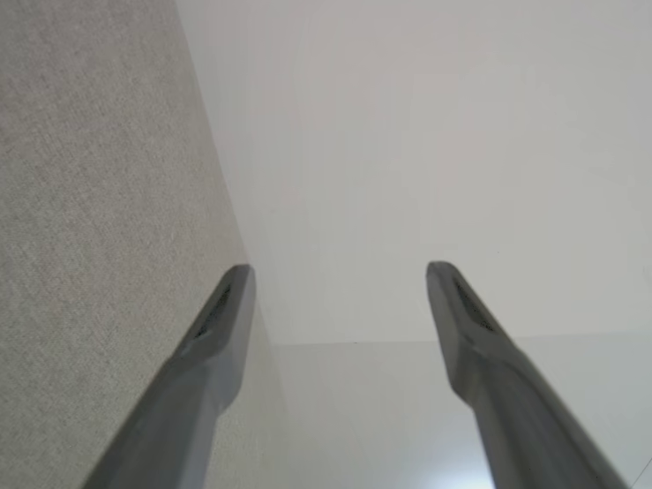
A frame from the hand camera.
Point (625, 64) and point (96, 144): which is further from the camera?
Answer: Point (625, 64).
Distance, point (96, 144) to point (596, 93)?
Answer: Approx. 505 mm.
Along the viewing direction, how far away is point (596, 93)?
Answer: Approx. 465 mm.
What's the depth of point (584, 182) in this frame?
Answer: Approx. 537 mm.
